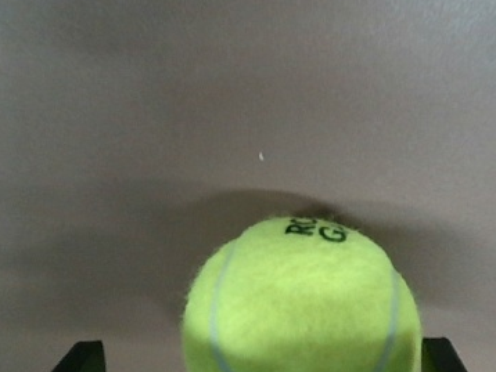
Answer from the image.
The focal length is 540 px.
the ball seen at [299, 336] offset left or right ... right: 0.4 in
